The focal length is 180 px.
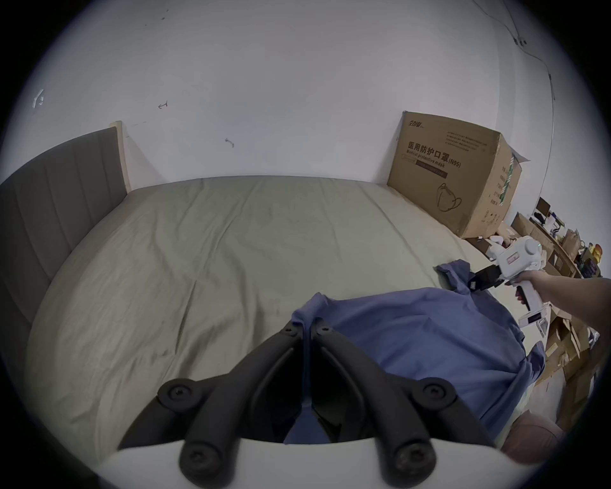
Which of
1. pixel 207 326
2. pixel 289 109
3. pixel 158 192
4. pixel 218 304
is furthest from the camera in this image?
pixel 289 109

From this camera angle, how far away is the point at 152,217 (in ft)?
1.401

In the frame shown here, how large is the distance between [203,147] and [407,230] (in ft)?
3.013

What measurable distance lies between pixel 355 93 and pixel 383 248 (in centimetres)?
81.4

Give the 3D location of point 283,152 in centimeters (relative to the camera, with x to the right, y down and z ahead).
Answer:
(-10.7, -45.1, 80.4)

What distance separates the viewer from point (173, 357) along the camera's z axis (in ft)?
0.551

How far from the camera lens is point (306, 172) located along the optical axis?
0.897 m

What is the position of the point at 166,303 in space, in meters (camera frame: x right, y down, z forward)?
(-0.229, 0.095, 0.232)

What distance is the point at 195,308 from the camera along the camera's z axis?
0.239 metres

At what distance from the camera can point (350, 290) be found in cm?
31.2

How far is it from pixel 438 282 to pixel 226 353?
0.450 metres

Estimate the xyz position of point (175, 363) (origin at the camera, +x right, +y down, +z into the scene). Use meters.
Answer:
(-0.171, 0.155, 0.163)

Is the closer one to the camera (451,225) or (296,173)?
(451,225)

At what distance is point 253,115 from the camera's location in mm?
656

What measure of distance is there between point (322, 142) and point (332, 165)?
13.6cm

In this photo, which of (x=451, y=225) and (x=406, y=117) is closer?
(x=451, y=225)

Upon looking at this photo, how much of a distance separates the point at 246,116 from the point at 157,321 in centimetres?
82.5

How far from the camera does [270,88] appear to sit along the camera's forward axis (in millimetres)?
594

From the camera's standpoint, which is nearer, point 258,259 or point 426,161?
point 258,259

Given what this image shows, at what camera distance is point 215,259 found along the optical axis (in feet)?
1.089

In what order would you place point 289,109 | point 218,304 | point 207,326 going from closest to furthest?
point 207,326 → point 218,304 → point 289,109

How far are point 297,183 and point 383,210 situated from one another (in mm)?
379

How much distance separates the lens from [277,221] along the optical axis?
47.6 cm
